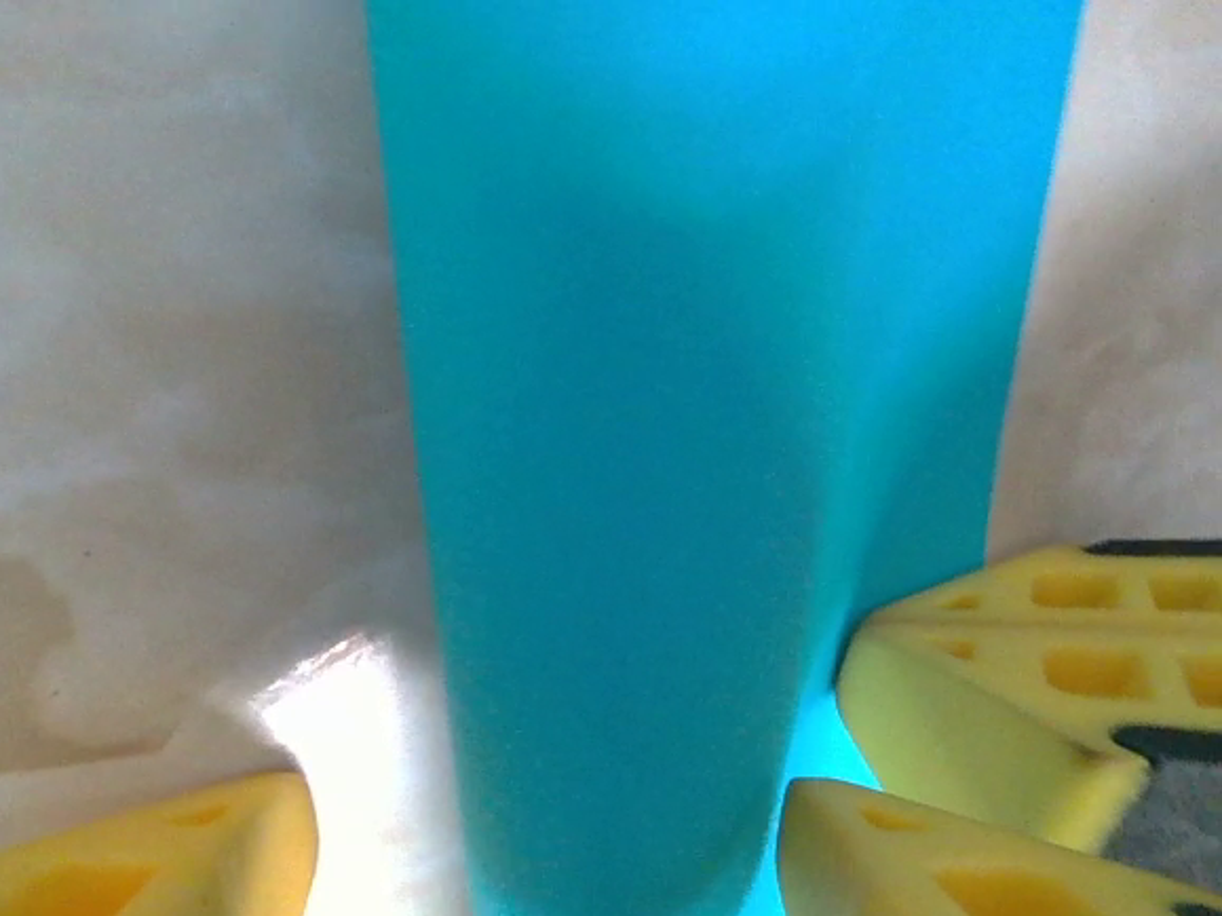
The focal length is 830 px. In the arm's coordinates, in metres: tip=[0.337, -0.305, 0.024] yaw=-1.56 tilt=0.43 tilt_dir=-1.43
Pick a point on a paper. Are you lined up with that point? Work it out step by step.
Paper: at (718, 425)
Going straight down, the gripper lands at: (515, 775)
Offset right in the image ≈ 0.025 m
Offset up in the image ≈ 0.041 m
Image right, in the arm's axes = (cos(yaw), sin(yaw)) = (cos(-1.56), sin(-1.56)) = (0.011, -1.000)
Image up, in the arm's axes = (-sin(yaw), cos(yaw)) = (1.000, 0.011)
Move = offset right × image right + offset up × image up = 0.025 × (0.011, -1.000) + 0.041 × (1.000, 0.011) = (0.041, -0.025) m
Target = tip + move = (0.337, -0.305) + (0.041, -0.025) = (0.378, -0.330) m
Distance to move = √(0.041² + (-0.025)²) = 0.048 m
Lined up (within 0.02 m)? 0.048 ≥ 0.02, so no
